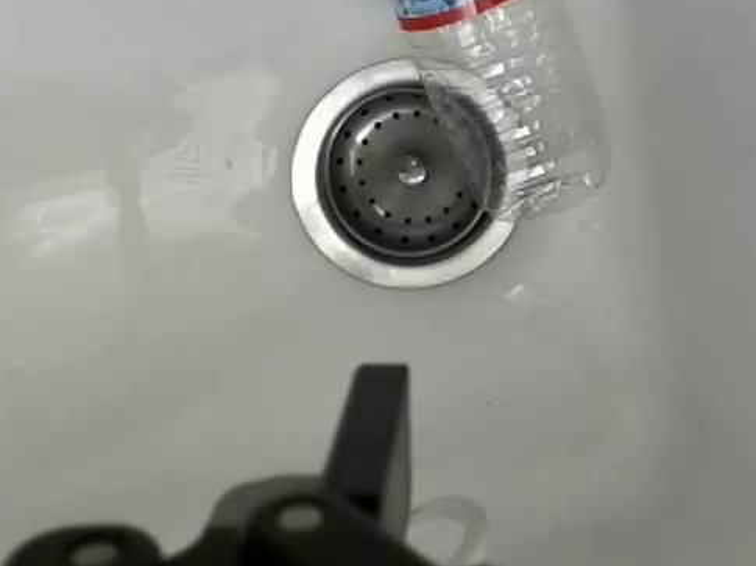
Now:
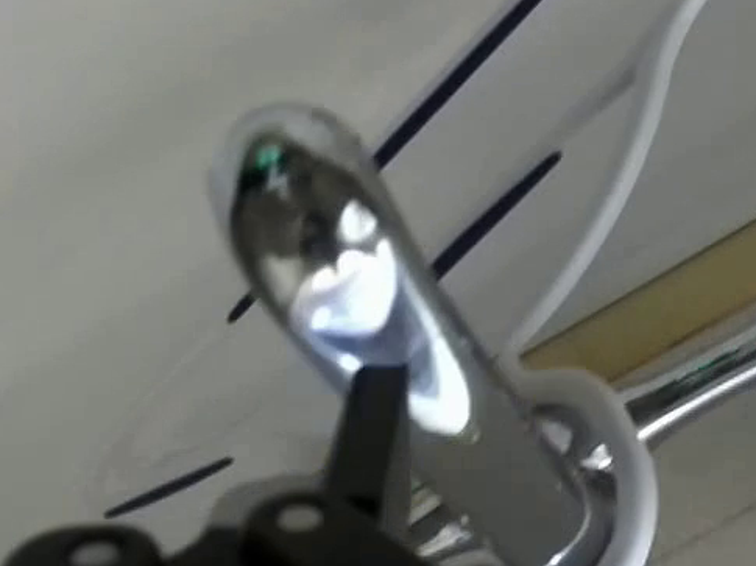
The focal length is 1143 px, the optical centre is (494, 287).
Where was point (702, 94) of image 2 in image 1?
out of view
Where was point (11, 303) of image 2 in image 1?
out of view
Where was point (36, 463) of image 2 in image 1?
out of view
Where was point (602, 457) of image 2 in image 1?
out of view
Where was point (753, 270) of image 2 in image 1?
out of view
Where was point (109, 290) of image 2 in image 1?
out of view
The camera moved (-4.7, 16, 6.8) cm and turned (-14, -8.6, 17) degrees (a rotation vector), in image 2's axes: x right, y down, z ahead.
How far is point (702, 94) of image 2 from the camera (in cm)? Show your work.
Same point in image 1: out of view, so can't triangulate
Depth: about 45.6 cm
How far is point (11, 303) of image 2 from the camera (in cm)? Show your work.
Same point in image 1: out of view, so can't triangulate
Depth: about 57.2 cm
